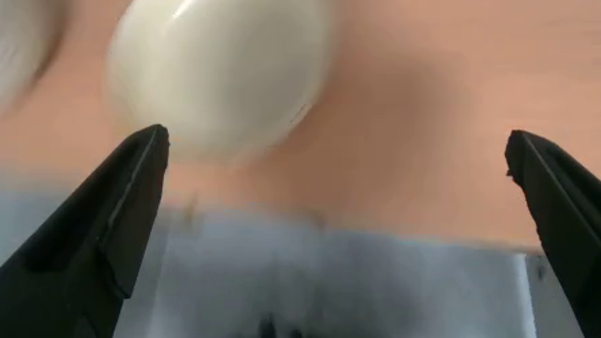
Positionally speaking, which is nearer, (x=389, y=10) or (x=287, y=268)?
(x=389, y=10)

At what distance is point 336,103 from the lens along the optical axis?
269 mm

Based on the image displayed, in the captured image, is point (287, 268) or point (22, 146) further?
point (287, 268)

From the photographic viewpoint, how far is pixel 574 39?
0.766 feet

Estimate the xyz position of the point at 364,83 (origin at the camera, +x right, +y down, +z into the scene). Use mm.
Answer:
(39, -52, 267)

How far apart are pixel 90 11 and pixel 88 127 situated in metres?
0.095

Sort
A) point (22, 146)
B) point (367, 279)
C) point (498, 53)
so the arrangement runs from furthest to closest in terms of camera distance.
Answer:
point (367, 279) → point (22, 146) → point (498, 53)

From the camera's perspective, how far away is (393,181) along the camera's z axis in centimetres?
25.2

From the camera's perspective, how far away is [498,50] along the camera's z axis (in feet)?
0.805

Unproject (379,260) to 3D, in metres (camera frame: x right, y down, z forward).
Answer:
(0.180, 0.206, 1.010)

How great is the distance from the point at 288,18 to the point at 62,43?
0.187m

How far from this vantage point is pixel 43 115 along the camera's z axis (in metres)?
0.337

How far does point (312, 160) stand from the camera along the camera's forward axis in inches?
10.58

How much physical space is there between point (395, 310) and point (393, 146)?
31.67 inches

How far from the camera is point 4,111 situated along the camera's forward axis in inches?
13.73

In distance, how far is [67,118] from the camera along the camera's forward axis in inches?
13.01

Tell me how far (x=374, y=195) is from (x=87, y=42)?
247mm

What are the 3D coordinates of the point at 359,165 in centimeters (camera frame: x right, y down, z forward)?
(3.5, -0.2, 26.0)

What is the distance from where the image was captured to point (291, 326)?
102.6cm

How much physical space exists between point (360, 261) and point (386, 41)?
811 mm

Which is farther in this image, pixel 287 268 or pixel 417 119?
pixel 287 268

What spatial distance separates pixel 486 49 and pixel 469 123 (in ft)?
0.146

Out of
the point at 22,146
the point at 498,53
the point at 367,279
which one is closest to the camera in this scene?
the point at 498,53
